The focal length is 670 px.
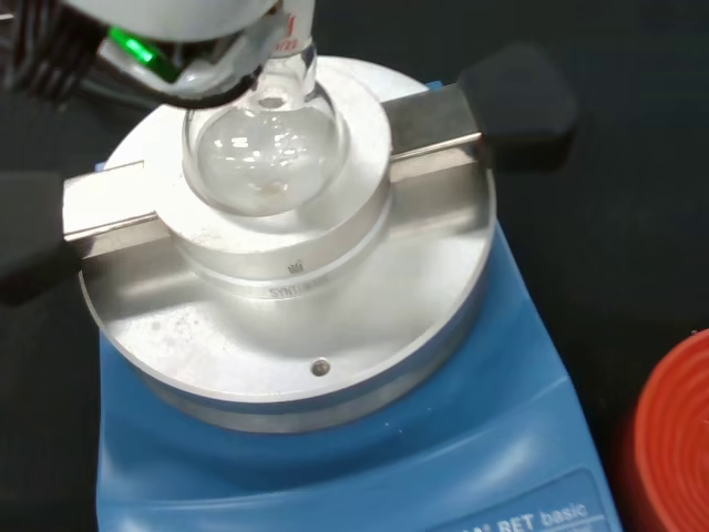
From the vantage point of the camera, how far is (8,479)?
0.280m

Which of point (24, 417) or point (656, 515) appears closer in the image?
point (656, 515)

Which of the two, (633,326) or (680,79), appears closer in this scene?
(633,326)

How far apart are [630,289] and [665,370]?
0.074 metres

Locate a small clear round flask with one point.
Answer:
[265,153]

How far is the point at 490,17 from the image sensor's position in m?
0.401

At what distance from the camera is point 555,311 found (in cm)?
30.3

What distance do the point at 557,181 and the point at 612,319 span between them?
0.254ft

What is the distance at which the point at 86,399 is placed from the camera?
295mm

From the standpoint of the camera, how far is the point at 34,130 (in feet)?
1.238

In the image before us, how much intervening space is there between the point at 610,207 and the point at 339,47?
180mm

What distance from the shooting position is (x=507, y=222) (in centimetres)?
32.9

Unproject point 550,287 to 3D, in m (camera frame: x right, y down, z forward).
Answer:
(0.088, 0.009, 0.309)

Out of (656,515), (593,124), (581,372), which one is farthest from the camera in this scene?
(593,124)

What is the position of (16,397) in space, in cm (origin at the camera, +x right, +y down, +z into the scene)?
(-14.9, 5.7, 29.8)

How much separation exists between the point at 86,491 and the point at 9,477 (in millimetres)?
34

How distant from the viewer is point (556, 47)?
0.386 m

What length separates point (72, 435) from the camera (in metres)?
0.288
